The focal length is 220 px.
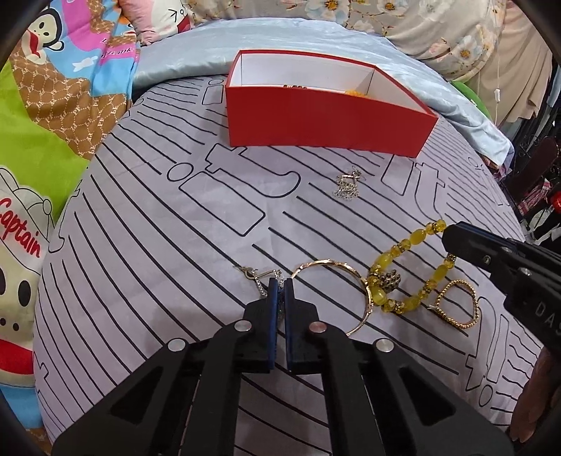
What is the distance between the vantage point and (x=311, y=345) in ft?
0.230

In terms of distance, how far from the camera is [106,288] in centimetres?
11.8

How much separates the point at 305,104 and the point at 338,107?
3.1cm

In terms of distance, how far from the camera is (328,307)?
0.435 feet

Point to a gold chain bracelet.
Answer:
(455,303)

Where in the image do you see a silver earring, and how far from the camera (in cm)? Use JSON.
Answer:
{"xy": [255, 276], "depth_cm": 13.9}

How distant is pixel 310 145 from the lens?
0.209 metres

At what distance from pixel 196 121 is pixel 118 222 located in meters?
0.153

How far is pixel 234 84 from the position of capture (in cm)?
20.4

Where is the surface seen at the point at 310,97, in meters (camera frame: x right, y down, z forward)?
(0.025, -0.112, 0.160)

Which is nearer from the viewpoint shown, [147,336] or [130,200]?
[147,336]

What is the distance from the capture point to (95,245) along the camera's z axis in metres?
0.133

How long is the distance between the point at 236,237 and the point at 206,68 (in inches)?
13.37

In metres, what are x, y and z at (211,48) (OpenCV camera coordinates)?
(-0.152, -0.397, 0.335)

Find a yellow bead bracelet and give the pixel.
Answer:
(406, 274)

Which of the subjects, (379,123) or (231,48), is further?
(231,48)

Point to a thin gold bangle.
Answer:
(336, 291)

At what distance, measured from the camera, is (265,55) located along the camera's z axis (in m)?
0.253

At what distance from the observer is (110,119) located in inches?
10.06

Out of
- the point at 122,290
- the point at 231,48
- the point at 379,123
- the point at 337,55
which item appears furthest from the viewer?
the point at 337,55

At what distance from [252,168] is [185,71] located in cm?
29.2

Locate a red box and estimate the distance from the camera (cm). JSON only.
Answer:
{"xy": [325, 119], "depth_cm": 18.1}
